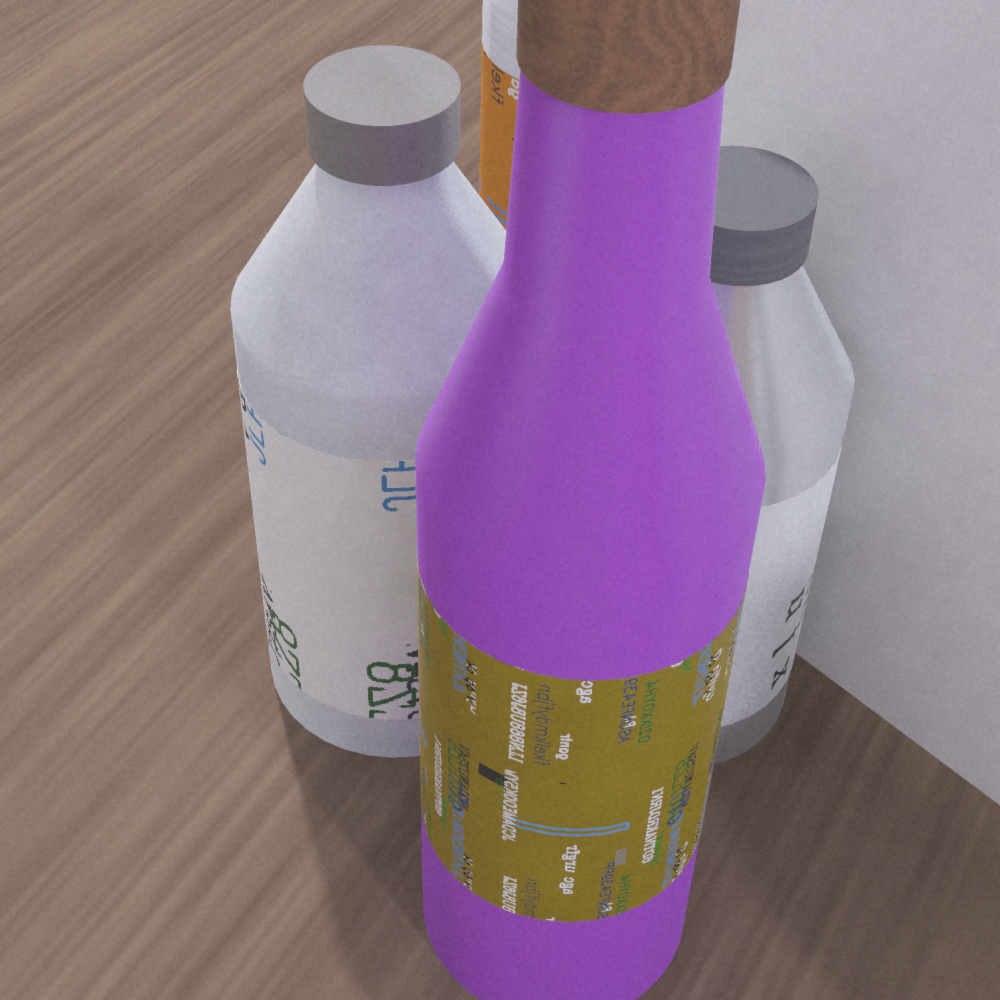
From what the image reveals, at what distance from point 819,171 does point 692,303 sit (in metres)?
0.116

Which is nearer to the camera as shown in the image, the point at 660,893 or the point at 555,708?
the point at 555,708

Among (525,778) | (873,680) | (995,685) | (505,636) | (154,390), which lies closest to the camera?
(505,636)

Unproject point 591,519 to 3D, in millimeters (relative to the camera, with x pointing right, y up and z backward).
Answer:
(14, -3, -256)

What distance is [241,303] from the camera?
0.341 meters

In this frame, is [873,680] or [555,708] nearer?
[555,708]

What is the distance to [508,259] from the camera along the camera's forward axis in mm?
249

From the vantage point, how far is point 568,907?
325mm

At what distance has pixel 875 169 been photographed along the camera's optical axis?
0.337 m

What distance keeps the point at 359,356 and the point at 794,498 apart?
0.097 meters

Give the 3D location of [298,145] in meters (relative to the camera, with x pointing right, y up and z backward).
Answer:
(-0.074, 0.130, -0.605)

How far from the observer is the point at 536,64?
0.221 meters

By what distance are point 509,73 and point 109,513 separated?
0.542 feet

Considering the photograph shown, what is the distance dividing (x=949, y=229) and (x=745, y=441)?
0.091 meters

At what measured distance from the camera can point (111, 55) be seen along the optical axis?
0.649 meters

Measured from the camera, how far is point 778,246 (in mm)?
317

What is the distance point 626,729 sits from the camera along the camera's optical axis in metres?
0.288

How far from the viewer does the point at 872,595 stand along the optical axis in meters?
0.400

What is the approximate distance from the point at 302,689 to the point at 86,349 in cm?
17.0

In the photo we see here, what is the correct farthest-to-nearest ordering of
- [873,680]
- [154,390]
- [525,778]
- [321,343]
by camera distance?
[154,390] > [873,680] > [321,343] > [525,778]

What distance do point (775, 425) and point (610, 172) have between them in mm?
120

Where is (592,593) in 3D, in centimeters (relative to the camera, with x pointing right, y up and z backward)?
(1.5, -1.5, -26.2)
